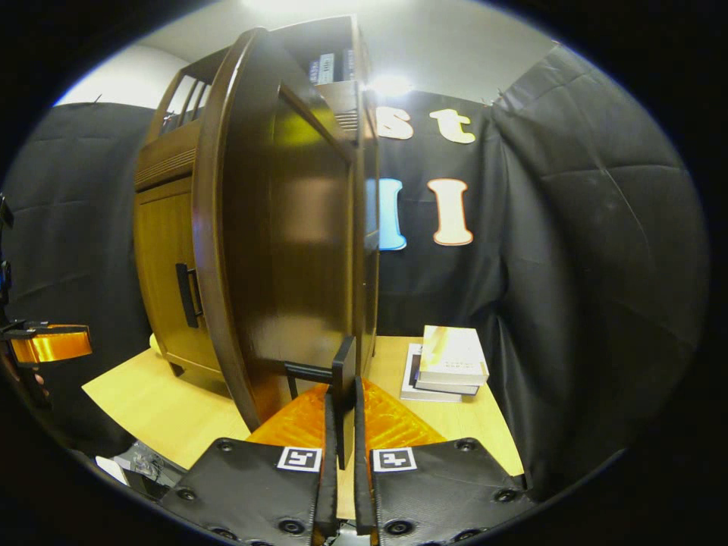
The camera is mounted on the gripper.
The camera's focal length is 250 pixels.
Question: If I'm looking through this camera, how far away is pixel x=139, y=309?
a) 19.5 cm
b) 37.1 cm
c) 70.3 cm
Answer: c

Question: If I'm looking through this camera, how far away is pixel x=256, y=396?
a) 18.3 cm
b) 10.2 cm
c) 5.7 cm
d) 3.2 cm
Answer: b

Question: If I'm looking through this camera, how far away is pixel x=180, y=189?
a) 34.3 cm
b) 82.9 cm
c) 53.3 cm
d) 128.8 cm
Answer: a

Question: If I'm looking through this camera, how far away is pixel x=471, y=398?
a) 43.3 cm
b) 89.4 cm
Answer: a

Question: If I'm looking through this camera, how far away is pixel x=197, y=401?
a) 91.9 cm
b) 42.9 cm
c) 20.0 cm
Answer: b

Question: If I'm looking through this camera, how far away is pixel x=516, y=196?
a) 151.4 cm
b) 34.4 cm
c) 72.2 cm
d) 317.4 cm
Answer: c

